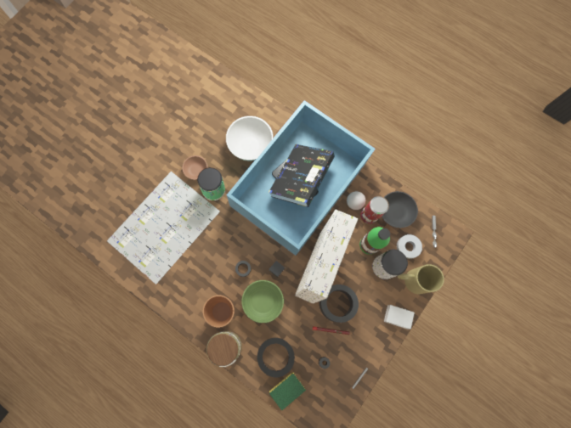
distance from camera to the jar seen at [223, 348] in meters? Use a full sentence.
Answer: Along the camera's viewing axis, the jar seen at [223, 348] is 1.12m out.
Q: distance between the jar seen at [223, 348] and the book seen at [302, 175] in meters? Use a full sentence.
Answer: The vector from the jar seen at [223, 348] to the book seen at [302, 175] has a length of 0.55m.
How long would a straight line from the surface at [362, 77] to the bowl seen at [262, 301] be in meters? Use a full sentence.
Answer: In the real scene, the surface at [362, 77] and the bowl seen at [262, 301] are separated by 1.57m, point to point.
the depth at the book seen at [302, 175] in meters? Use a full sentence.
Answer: The book seen at [302, 175] has a depth from the camera of 1.31m.
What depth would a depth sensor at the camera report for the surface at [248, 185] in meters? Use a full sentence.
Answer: The surface at [248, 185] lies at roughly 1.36m from the camera.
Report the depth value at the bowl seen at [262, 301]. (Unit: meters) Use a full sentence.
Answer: The z-distance from the camera to the bowl seen at [262, 301] is 1.28m.
